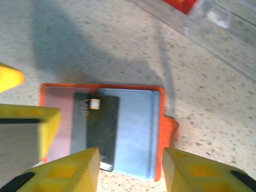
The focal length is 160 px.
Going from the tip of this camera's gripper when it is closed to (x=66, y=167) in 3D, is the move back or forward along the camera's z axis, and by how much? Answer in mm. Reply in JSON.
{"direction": "back", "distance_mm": 22}

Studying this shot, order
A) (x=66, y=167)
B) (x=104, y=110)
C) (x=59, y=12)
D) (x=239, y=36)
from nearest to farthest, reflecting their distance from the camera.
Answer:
(x=66, y=167), (x=239, y=36), (x=104, y=110), (x=59, y=12)

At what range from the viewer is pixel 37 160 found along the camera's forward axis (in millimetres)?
114

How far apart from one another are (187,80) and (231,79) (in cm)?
3.7

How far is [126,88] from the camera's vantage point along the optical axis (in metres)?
0.171

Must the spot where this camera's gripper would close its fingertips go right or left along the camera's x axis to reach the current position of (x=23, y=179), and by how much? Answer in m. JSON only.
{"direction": "left", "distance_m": 0.042}

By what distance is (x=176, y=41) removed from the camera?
15.1 centimetres

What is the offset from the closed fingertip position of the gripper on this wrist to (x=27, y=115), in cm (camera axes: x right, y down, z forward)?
(-7.0, -2.3, 1.2)

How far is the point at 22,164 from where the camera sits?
105 mm

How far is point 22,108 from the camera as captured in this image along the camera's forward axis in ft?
0.363

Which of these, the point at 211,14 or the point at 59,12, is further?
the point at 59,12

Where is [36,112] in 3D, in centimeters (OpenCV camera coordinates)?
(-6.7, 1.1, 11.4)

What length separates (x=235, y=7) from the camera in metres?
0.130

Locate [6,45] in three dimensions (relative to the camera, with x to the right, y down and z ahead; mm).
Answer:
(-198, -85, 251)

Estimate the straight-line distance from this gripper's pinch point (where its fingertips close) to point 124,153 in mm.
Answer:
77

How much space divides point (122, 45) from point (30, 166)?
139 millimetres

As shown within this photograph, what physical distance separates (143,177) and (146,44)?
0.451 ft

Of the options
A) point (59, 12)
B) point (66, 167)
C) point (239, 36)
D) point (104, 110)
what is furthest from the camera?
point (59, 12)

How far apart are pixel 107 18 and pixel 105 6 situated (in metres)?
0.014

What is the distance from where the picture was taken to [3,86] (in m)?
0.182

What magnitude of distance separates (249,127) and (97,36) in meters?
0.179

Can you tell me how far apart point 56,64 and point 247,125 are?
22.7cm

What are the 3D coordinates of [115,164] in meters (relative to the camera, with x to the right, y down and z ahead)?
(-0.014, 0.073, 0.169)

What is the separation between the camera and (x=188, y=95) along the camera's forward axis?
5.92 inches

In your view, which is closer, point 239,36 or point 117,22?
point 239,36

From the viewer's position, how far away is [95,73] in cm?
18.9
